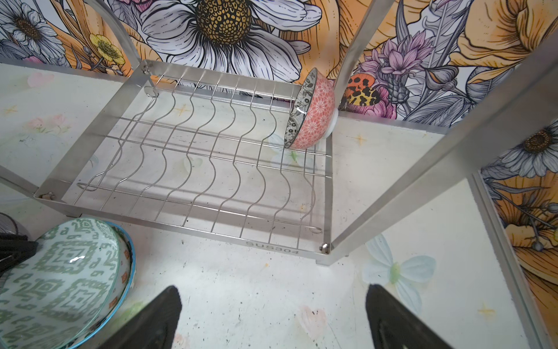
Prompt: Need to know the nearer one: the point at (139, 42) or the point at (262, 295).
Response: the point at (262, 295)

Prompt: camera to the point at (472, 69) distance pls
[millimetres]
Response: 357 millimetres

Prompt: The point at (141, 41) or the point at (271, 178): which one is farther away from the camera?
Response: the point at (141, 41)

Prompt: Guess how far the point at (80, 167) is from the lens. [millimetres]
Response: 285 millimetres

